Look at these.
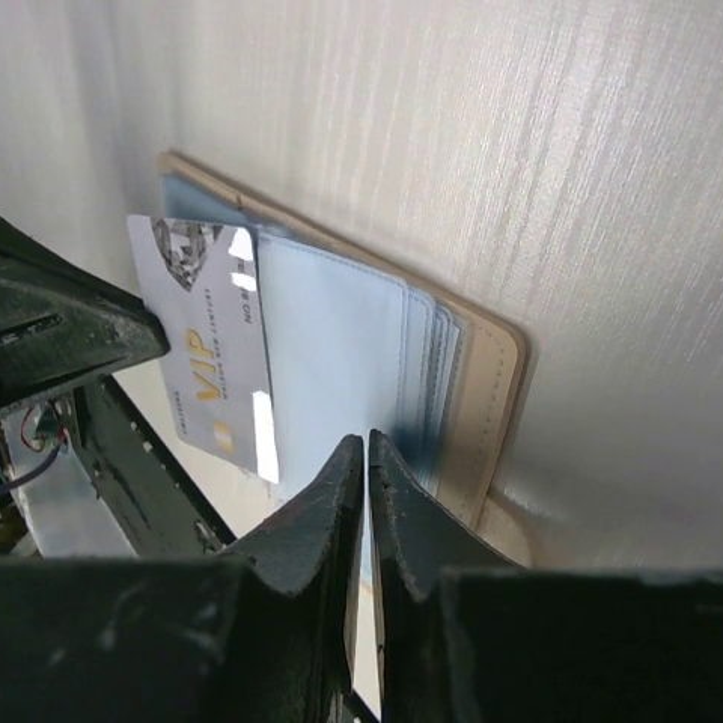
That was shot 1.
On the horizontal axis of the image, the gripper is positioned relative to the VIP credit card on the right.
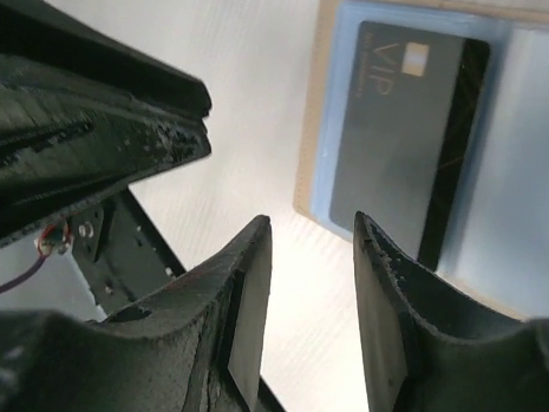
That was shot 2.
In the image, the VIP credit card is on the right.
